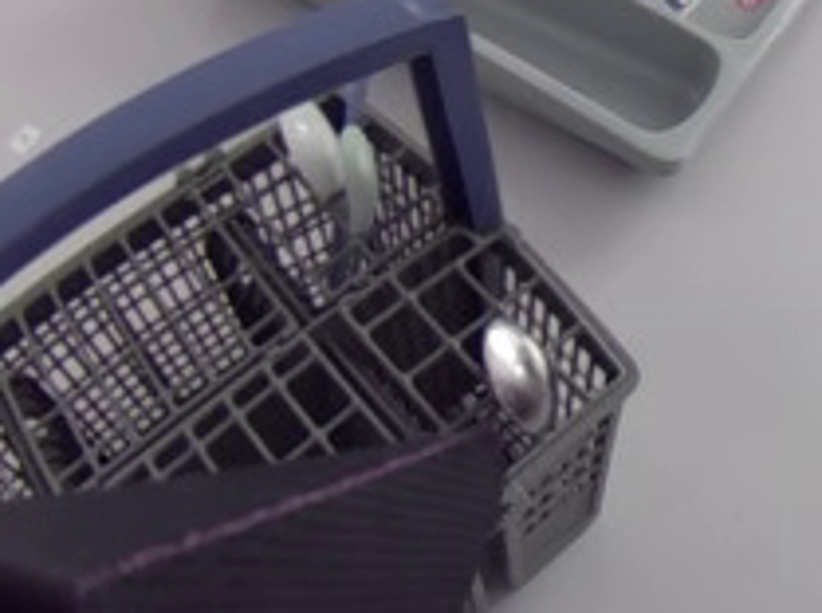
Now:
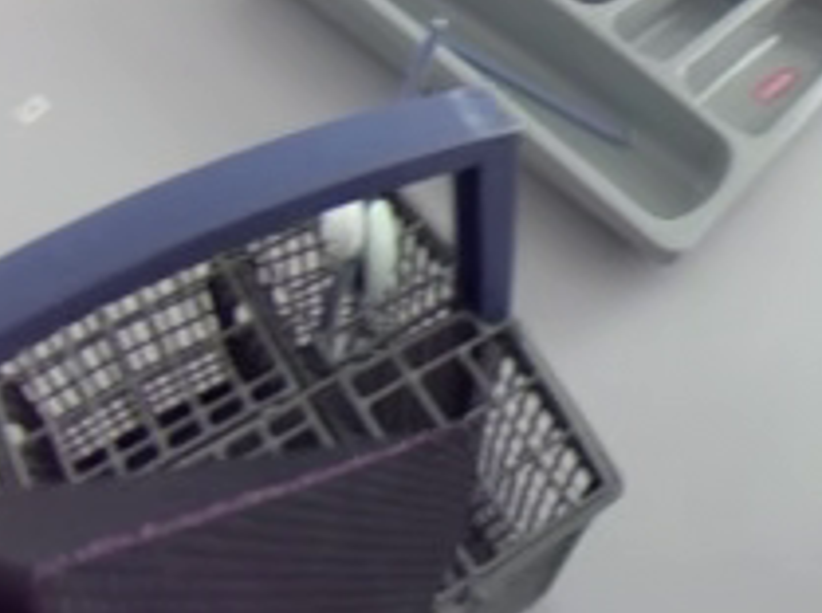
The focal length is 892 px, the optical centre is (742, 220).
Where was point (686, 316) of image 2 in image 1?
[692, 224]
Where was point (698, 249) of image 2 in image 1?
[695, 157]
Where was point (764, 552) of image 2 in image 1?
[806, 449]
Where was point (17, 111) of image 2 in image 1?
[12, 141]
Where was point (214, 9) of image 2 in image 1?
[191, 9]
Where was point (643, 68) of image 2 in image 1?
out of view
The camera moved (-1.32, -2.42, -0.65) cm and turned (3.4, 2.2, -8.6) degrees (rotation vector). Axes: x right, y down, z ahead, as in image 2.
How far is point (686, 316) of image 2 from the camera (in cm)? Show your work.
In image 1: (692, 224)
Lens distortion: small
Corrected for the turn = (692, 224) rotated by (-3.4, -2.2, 8.6) degrees = (654, 267)
Parallax in y = 267 − 316 = -49 px
Pixels from centre = 267 − 220 = 47 px
Depth = (focal length × move down − pixels from centre × move ahead) / parallax = (892 × (-2.42) − 47 × (-0.65)) / (-49) = (-2158.64 − (-30.55)) / (-49) = -2128.09 / (-49) = 43.4 cm
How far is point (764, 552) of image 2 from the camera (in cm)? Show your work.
In image 1: (806, 449)
Lens distortion: too large to triangulate
Depth by eye ≈ 37.1 cm
